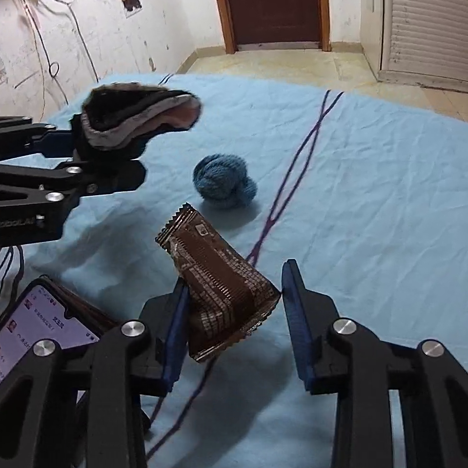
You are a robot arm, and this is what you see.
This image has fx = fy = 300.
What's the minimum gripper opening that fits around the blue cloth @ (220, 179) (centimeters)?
3.7 centimeters wide.
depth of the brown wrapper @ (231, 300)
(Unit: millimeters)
Its depth is about 106 millimeters.
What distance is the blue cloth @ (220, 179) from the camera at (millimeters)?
179 millimeters from the camera.
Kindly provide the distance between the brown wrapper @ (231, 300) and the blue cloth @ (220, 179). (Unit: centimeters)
That's roughly 8.9 centimeters.
